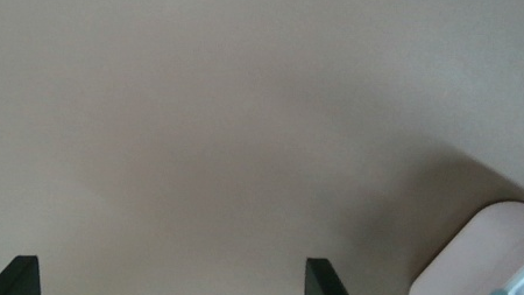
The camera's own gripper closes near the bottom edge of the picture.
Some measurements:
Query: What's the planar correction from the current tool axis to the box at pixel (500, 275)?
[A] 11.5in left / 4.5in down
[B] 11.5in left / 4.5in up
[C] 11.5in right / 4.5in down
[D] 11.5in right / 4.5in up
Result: [C] 11.5in right / 4.5in down
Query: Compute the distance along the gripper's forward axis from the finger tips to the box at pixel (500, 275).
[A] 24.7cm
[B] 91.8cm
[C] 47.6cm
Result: [A] 24.7cm
